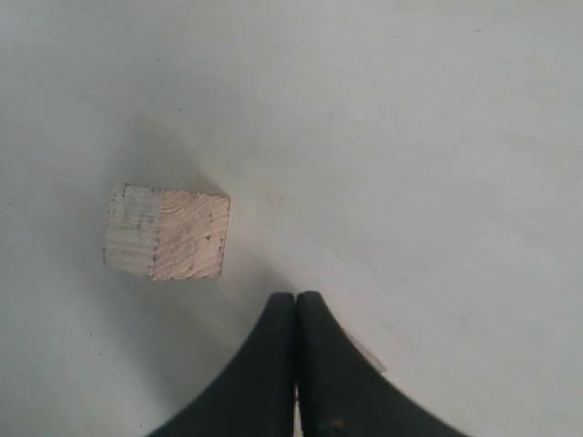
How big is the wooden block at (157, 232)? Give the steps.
Actual size: about 6.9 cm
Edge pixels: (107, 226), (224, 242)
Size in the image = sqrt((224 - 107)^2 + (242 - 226)^2) = 118 px
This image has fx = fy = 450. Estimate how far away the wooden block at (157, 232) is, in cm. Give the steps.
Distance from the camera = focal length * actual size / size in the image = 450 * 6.9 / 118 = 26.3 cm
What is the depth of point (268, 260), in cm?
25.3
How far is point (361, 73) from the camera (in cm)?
22.9
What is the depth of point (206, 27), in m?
0.311
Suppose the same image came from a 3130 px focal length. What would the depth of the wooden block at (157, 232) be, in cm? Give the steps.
Distance from the camera = focal length * actual size / size in the image = 3130 * 6.9 / 118 = 183.0 cm
